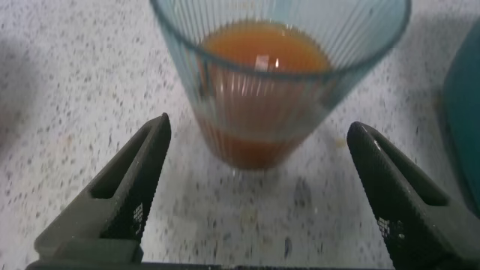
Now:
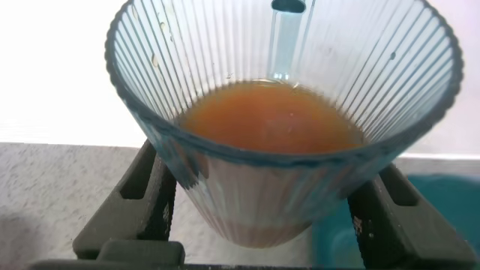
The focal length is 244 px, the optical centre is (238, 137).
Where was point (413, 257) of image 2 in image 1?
on the gripper
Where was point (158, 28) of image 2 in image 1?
out of view
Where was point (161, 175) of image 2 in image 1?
on the gripper
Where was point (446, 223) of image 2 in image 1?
on the gripper
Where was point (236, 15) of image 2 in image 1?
out of view
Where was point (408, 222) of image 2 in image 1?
on the gripper
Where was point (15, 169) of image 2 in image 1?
out of view
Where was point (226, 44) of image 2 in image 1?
out of view
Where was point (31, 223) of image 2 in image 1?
[15, 47]
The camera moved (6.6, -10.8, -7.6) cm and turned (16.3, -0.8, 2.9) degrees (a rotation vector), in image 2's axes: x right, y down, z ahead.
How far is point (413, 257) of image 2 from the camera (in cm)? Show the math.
Same point in image 1: it moves with the camera, so can't triangulate
Depth ~ 6.4 cm
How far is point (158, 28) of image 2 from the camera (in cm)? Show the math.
Same point in image 1: out of view, so can't triangulate
Depth ~ 9.7 cm
